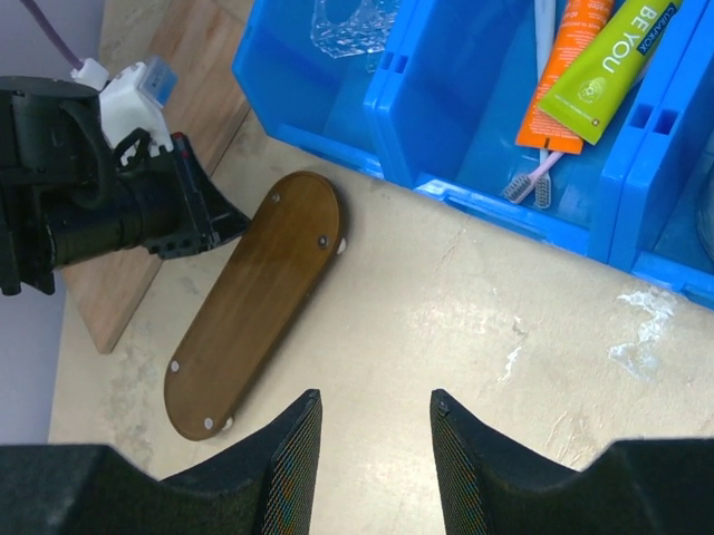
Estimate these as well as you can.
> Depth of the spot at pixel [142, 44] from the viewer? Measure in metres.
It's roughly 0.684 metres from the lens.
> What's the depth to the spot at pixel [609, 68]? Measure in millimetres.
Roughly 296 millimetres.
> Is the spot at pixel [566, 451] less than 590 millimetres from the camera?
Yep
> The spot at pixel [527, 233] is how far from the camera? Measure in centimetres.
31.0 centimetres, roughly.
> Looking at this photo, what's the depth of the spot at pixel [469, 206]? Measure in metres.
The depth is 0.321 metres.
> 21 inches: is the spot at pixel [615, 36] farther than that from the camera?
Nope
